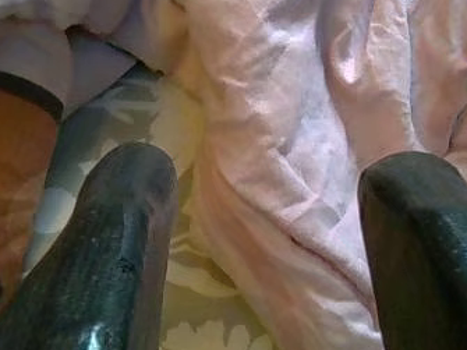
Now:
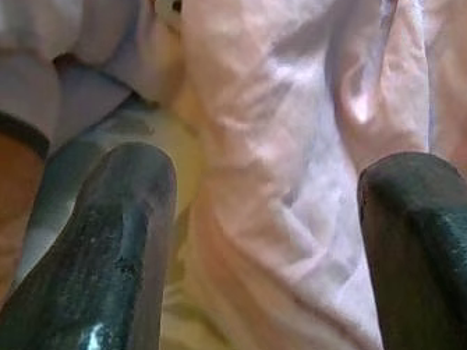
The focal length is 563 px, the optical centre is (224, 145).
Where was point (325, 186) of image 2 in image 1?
[317, 139]
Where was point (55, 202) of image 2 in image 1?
[68, 163]
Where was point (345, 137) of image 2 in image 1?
[334, 96]
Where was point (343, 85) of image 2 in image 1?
[332, 49]
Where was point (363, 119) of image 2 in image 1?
[350, 80]
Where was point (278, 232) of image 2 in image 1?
[274, 178]
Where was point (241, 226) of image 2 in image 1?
[241, 174]
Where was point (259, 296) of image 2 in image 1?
[259, 237]
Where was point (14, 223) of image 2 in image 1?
[33, 180]
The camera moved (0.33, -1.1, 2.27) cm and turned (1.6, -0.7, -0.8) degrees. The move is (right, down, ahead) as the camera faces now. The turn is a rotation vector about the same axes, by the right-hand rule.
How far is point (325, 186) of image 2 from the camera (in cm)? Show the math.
In image 1: (317, 139)
Lens distortion: small
Corrected for the turn = (317, 139) rotated by (-1.6, 0.7, 0.8) degrees = (324, 156)
Parallax in y = 156 - 186 = -30 px
Pixels from centre = 156 - 145 = 11 px
Depth = (focal length · move down - pixels from centre · move ahead) / parallax = (563 · (-1.1) - 11 · 2.27) / (-30) = (-619.3 - 24.97) / (-30) = -644.27 / (-30) = 21.5 cm
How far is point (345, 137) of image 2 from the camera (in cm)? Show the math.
In image 1: (334, 96)
Lens distortion: small
Corrected for the turn = (334, 96) rotated by (-1.6, 0.7, 0.8) degrees = (341, 113)
Parallax in y = 113 - 137 = -24 px
Pixels from centre = 113 - 145 = -32 px
Depth = (focal length · move down - pixels from centre · move ahead) / parallax = (563 · (-1.1) - (-32) · 2.27) / (-24) = (-619.3 - (-72.64)) / (-24) = -546.66 / (-24) = 22.8 cm
